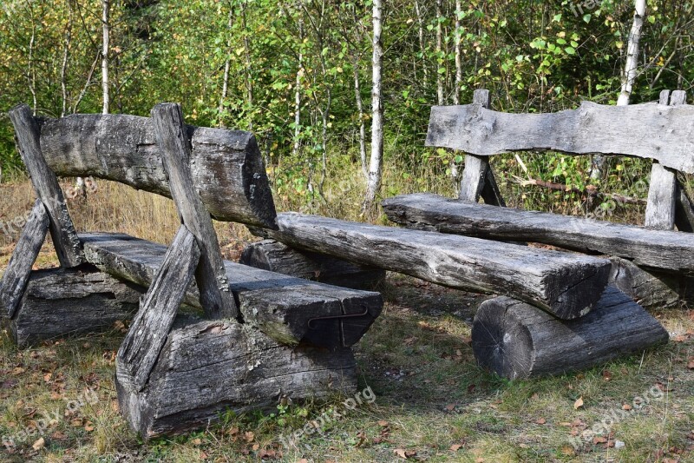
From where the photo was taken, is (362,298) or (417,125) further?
(417,125)

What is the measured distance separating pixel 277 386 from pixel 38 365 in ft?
6.21

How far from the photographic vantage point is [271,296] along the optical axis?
348 centimetres

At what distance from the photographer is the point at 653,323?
4.43 m

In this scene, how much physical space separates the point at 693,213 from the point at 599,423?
2808 millimetres

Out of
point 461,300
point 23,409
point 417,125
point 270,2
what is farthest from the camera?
point 417,125

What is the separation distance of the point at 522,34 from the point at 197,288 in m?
6.94

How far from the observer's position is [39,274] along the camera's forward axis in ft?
16.0

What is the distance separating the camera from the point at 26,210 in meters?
9.24

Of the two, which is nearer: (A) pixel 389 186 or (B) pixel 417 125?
(A) pixel 389 186

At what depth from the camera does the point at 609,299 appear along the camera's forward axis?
4336 mm

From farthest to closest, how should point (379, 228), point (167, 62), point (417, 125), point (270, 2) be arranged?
point (167, 62)
point (417, 125)
point (270, 2)
point (379, 228)

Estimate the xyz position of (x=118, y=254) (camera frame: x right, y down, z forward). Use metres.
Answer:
(-1.39, 0.14, 4.51)

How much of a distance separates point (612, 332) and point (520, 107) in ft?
17.8

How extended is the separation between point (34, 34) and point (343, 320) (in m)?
9.74

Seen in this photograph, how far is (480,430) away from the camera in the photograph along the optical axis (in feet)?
11.7

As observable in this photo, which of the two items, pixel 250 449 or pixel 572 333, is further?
pixel 572 333

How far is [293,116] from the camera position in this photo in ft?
39.6

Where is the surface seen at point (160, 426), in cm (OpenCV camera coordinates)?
(-83, 86, 330)

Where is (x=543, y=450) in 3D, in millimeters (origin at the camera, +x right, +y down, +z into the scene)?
(880, 979, 3320)

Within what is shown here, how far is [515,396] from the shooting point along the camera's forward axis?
3.88 m

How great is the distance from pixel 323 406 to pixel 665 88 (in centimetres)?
758

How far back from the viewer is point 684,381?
4.10 meters
